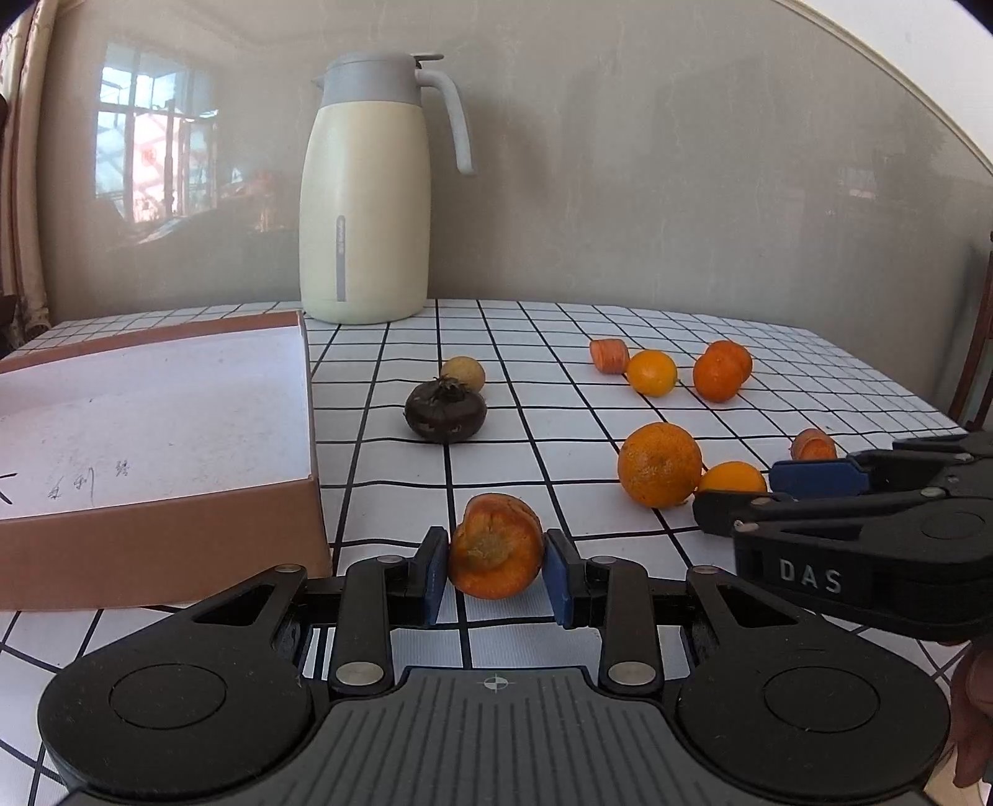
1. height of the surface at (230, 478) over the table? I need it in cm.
0.0 centimeters
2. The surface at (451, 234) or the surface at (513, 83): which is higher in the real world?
the surface at (513, 83)
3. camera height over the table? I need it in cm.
13.2 centimeters
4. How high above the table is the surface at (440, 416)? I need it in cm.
1.8 centimeters
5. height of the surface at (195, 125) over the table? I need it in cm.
24.4 centimeters
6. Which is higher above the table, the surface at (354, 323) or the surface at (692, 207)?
the surface at (692, 207)
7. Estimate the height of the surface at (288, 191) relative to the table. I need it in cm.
13.4 centimeters
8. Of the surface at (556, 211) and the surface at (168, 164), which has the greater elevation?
the surface at (168, 164)
